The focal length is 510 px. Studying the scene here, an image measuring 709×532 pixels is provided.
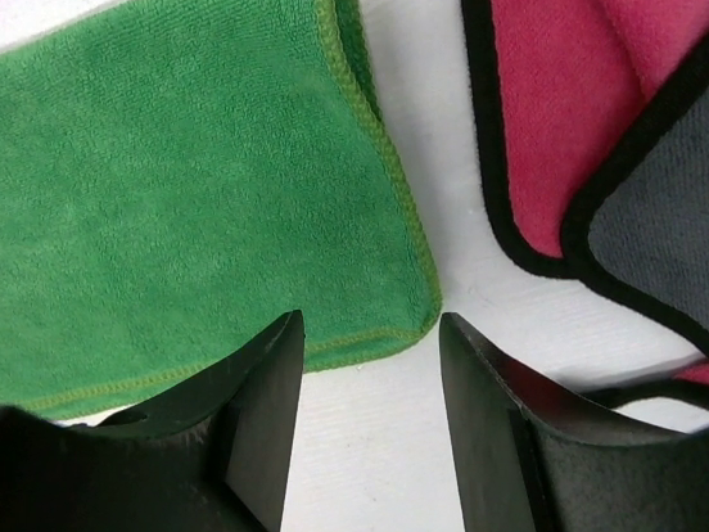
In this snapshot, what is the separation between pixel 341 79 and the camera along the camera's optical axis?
0.15 metres

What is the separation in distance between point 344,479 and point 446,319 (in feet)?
0.50

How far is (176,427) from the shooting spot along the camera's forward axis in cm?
6.8

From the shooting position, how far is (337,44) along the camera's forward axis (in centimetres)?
14.4

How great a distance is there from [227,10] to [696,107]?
140 millimetres

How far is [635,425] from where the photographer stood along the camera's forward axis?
6.9 cm

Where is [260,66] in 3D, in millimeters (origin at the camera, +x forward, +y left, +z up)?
(156, 29, 62)

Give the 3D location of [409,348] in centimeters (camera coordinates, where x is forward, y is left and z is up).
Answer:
(21.6, -2.3, -3.5)

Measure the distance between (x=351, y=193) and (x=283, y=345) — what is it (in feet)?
0.25

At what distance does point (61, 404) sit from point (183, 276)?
0.364ft

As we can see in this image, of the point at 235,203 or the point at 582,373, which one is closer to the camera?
the point at 235,203

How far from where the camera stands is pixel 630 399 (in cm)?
20.9

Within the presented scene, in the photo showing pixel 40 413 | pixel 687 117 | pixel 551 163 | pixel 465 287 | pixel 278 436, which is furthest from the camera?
pixel 40 413

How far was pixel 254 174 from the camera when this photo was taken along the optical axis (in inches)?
7.06

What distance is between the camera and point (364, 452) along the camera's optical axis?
249 mm

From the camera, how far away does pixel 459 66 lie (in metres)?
0.16

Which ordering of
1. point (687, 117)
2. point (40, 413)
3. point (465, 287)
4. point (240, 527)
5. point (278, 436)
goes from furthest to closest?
point (40, 413), point (465, 287), point (687, 117), point (278, 436), point (240, 527)

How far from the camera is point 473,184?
0.18m

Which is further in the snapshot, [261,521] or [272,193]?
[272,193]

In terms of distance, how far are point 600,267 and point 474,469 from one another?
0.11 metres

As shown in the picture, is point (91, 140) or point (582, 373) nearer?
point (91, 140)

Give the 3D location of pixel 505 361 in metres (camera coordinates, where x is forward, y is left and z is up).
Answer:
(0.102, -0.031, -0.019)

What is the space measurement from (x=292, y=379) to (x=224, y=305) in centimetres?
9.3
